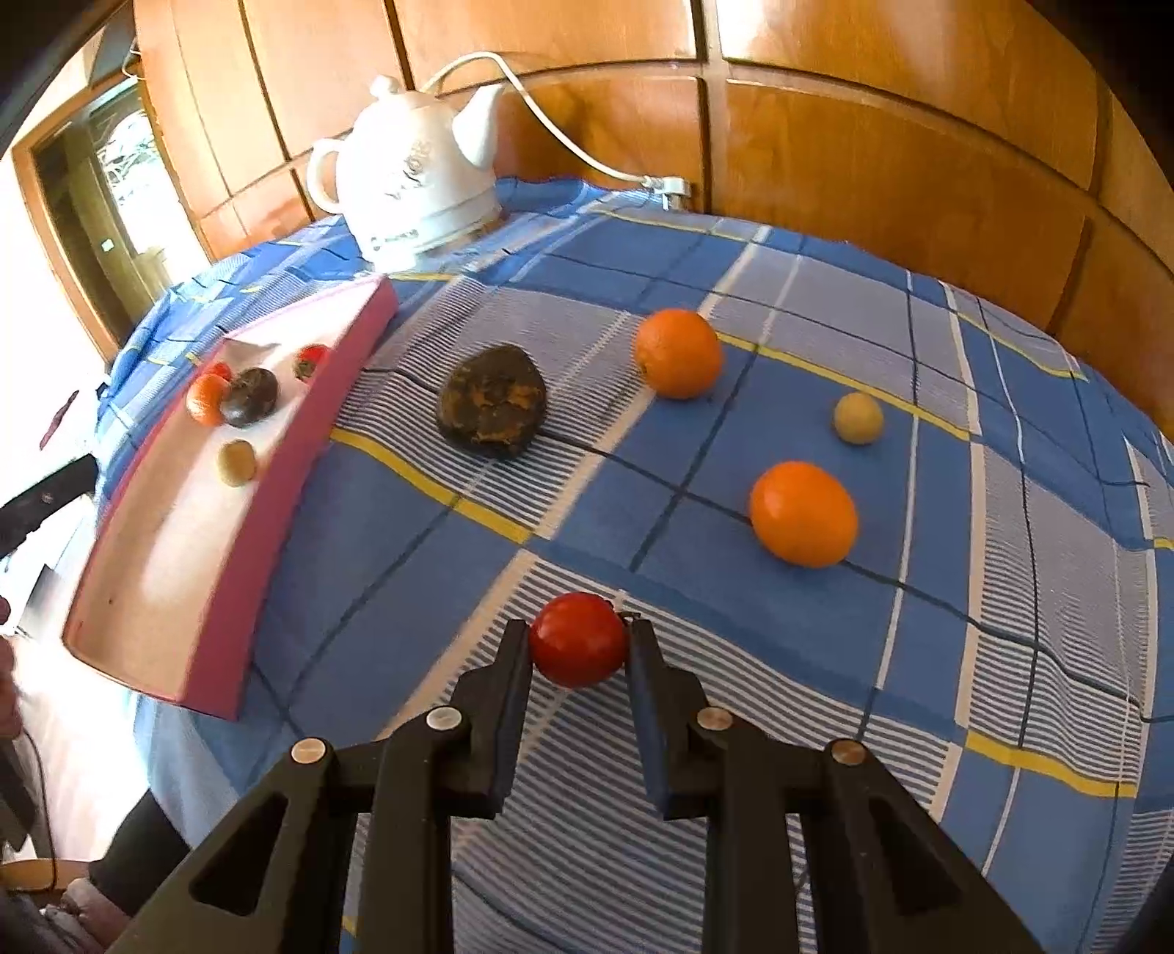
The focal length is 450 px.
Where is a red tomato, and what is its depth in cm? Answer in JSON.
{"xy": [578, 637], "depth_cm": 11.1}
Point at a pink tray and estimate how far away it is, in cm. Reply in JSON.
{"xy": [250, 529], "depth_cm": 15.1}
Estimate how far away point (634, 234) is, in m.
0.317
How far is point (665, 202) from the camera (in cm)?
36.1
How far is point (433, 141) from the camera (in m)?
0.269
